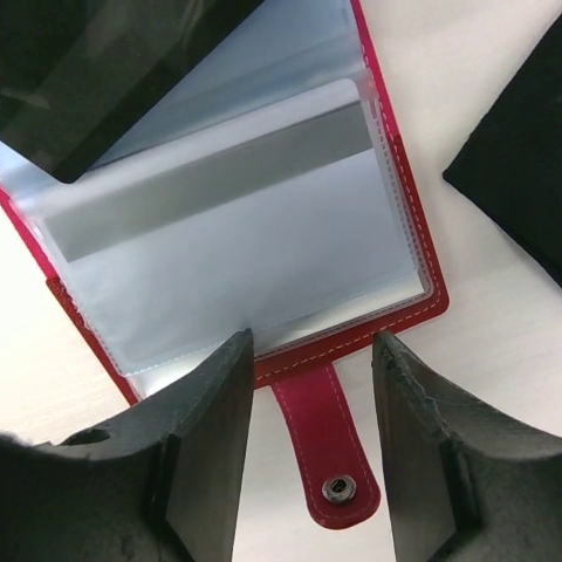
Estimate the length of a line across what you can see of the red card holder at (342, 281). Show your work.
Real span ≈ 10.5 cm
Opposite edges: (75, 325), (424, 220)
Span in pixels = √((424 - 75)² + (325 - 220)²) = 364 px
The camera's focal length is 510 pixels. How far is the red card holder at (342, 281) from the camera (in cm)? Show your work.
Depth = focal length · real span / span in pixels = 510 · 10.5 / 364 = 14.7 cm
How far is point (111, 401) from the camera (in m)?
0.16
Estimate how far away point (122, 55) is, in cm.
10.5
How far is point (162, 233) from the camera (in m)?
0.13
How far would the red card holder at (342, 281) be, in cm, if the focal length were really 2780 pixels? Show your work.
Depth = focal length · real span / span in pixels = 2780 · 10.5 / 364 = 80.2 cm
